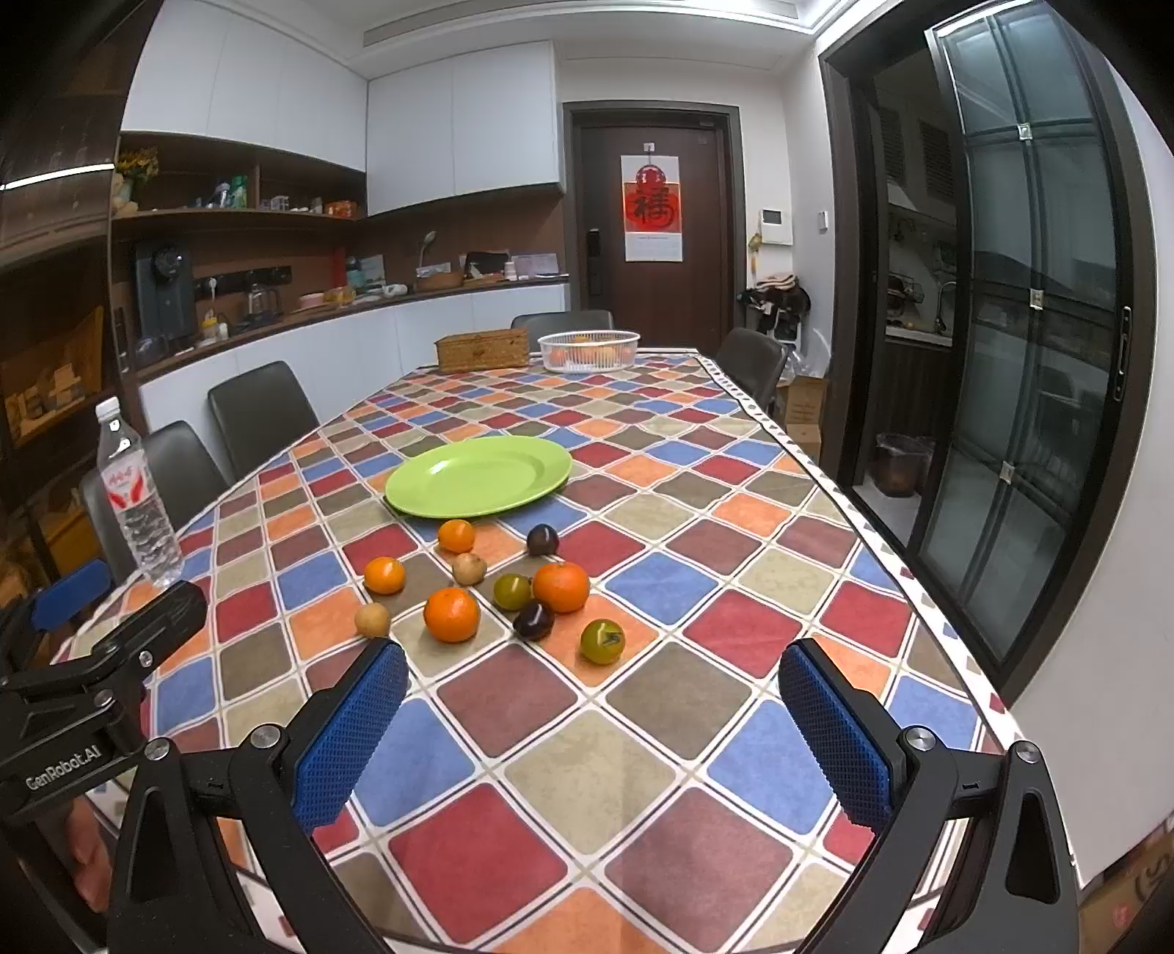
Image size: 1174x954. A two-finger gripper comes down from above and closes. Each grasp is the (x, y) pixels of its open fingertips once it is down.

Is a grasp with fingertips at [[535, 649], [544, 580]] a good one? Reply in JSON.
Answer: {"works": true}

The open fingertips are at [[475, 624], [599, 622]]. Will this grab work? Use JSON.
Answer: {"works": false, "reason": "blocked"}

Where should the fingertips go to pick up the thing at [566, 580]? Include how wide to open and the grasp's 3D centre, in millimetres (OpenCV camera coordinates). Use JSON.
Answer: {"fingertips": [[487, 591], [602, 594]], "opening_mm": 88, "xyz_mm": [-38, 65, 332]}

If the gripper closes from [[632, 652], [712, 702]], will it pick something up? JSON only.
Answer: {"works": false, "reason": "finger_hits_object"}

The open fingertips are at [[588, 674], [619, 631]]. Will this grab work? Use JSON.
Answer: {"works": true}

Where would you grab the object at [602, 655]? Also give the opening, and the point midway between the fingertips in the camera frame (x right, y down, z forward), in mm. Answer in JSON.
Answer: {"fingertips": [[566, 652], [641, 649]], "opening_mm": 49, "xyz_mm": [6, 93, 281]}

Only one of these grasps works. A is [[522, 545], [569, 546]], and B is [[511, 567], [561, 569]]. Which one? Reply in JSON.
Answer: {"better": "A", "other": "misses"}

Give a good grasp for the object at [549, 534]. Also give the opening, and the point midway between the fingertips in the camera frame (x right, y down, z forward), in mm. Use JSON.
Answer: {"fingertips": [[504, 546], [586, 546]], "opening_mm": 73, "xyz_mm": [-43, 35, 393]}

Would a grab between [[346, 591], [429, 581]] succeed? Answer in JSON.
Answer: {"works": true}

